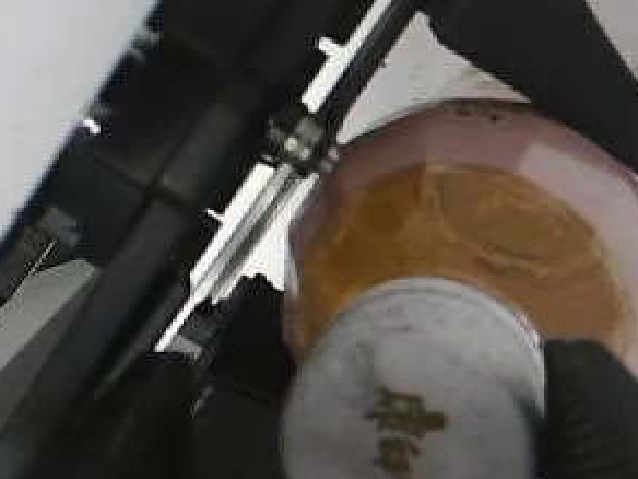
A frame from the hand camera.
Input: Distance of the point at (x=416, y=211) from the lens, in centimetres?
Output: 15.8 centimetres
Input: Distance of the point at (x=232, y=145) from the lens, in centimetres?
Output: 15.6 centimetres
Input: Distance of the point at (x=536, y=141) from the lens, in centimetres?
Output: 16.6 centimetres
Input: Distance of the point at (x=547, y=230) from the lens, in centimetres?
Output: 15.5 centimetres
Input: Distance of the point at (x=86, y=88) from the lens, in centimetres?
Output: 10.5 centimetres
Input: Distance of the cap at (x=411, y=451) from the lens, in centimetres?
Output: 12.0 centimetres
